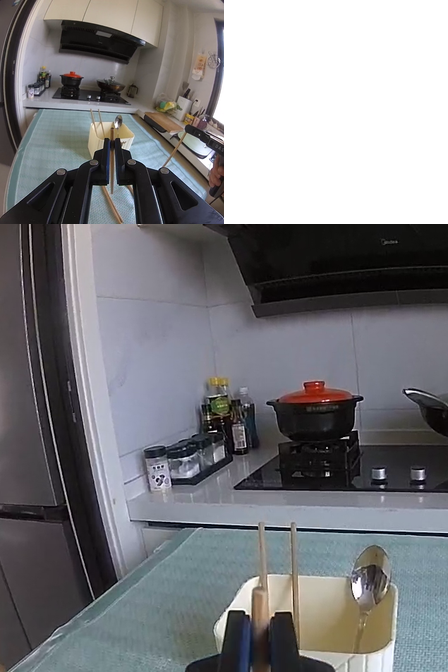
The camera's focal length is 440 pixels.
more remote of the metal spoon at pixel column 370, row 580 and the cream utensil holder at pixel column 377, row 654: metal spoon
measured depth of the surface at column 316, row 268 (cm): 115
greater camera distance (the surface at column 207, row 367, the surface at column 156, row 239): surface at column 207, row 367
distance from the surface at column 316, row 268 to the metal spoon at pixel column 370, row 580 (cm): 100
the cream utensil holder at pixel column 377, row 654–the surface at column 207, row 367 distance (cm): 124
